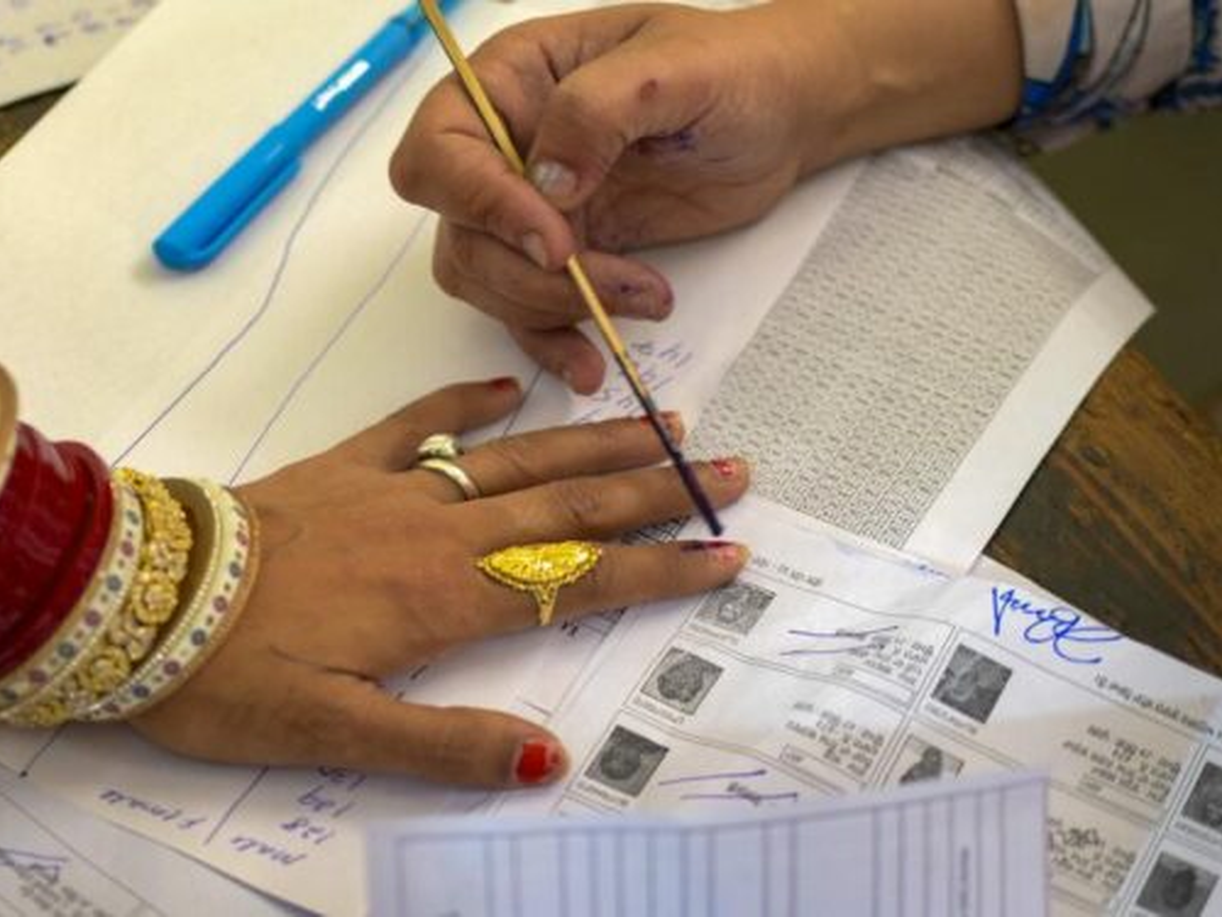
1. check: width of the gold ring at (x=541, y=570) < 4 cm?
yes
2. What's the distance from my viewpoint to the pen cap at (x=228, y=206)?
around 65.1 cm
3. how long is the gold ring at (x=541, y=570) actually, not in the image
around 3.1 cm
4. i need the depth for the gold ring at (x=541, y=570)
around 55.1 cm
